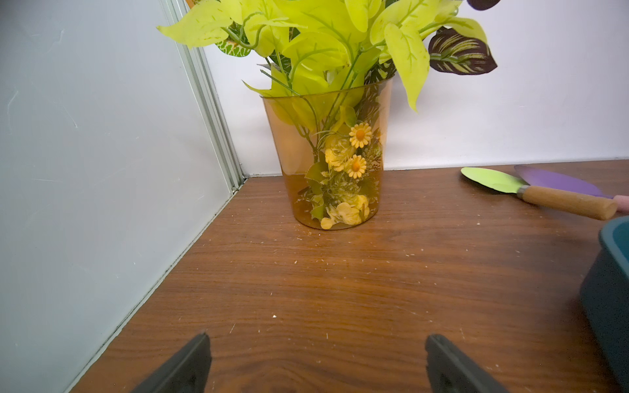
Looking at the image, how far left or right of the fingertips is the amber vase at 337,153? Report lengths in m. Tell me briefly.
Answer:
Just about 0.027 metres to the right.
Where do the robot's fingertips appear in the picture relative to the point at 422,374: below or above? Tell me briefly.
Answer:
In the picture, the robot's fingertips are above the point at 422,374.
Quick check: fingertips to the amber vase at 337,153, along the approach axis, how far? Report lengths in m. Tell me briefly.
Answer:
Approx. 0.203 metres.
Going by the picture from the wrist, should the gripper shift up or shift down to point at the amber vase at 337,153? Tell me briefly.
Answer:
Up in the wrist-cam view.
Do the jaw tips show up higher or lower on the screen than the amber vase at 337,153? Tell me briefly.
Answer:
In the photo, the jaw tips appear lower than the amber vase at 337,153.
